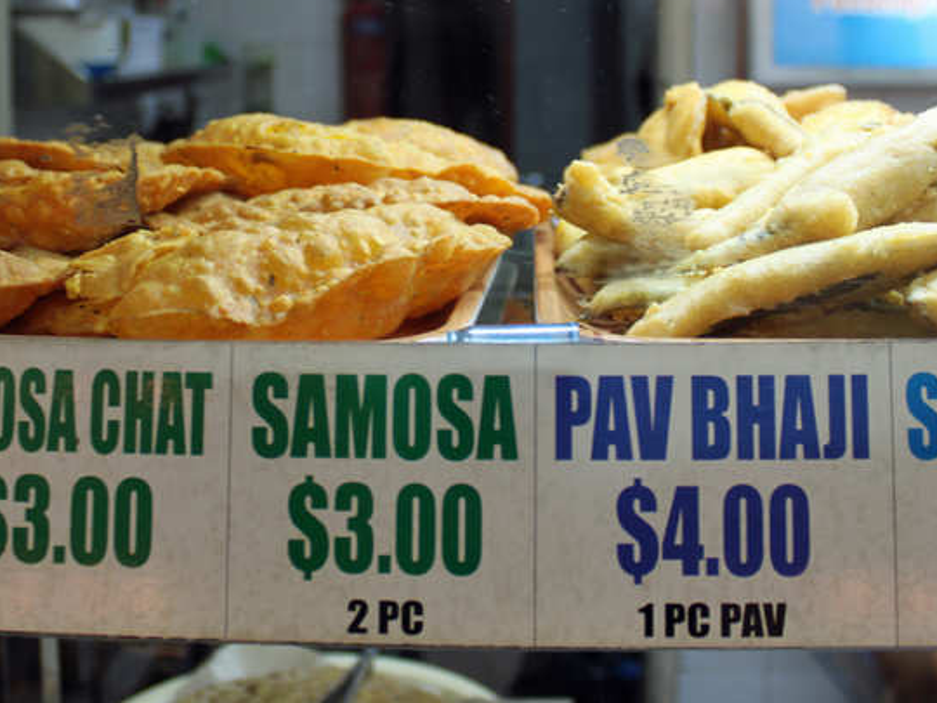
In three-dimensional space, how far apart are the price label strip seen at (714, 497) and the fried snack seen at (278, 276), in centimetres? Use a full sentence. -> Taking depth into account, the price label strip seen at (714, 497) and the fried snack seen at (278, 276) are 16.7 cm apart.
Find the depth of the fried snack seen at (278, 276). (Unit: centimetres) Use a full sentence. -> The camera is separated from the fried snack seen at (278, 276) by 58.8 cm.
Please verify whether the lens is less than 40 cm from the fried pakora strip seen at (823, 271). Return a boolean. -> false
